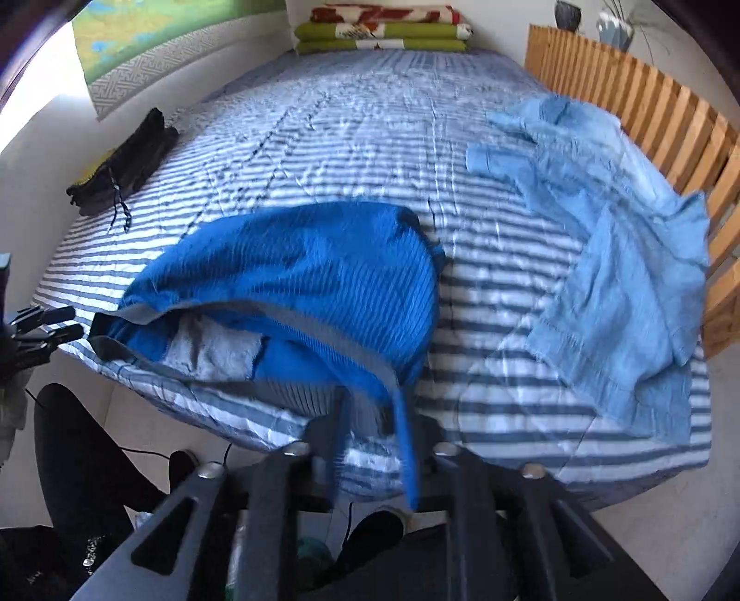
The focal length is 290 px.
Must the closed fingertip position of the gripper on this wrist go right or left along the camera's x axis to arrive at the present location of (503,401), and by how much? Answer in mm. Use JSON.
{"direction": "right", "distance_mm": 92}

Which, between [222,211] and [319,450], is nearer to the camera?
[319,450]

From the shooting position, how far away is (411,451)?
0.079 meters

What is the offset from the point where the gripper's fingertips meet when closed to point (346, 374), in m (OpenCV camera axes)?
(-0.017, 0.000, 0.046)

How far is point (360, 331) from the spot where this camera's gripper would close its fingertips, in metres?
0.075

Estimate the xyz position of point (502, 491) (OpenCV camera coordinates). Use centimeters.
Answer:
(3.5, 4.7, 6.1)

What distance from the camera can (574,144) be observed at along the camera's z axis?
11.97 inches

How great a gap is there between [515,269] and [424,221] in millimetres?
96

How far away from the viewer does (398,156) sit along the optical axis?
31.9 cm

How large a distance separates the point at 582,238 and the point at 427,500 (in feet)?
1.005

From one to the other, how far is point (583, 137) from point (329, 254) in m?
0.493

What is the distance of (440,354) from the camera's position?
0.201 meters

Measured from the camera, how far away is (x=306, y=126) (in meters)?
0.389

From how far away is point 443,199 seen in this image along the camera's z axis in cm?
27.4

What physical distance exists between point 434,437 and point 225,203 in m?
0.352

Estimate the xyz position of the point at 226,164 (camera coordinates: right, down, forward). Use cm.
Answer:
(-22.7, -23.8, 36.0)

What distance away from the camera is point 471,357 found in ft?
0.650

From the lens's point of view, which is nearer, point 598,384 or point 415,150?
point 598,384

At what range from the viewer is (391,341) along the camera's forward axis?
19.5 cm

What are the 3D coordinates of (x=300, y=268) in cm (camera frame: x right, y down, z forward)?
(-5.7, -3.8, 22.2)

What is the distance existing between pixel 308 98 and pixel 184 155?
11.30 inches

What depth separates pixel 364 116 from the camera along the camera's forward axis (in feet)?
1.276

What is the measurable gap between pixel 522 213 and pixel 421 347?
0.640 ft

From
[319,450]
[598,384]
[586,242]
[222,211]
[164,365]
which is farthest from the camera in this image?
[222,211]

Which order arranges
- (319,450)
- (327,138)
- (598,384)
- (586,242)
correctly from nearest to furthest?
(319,450) < (598,384) < (586,242) < (327,138)

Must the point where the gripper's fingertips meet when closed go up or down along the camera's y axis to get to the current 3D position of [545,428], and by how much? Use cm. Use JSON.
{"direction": "down", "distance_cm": 4.4}
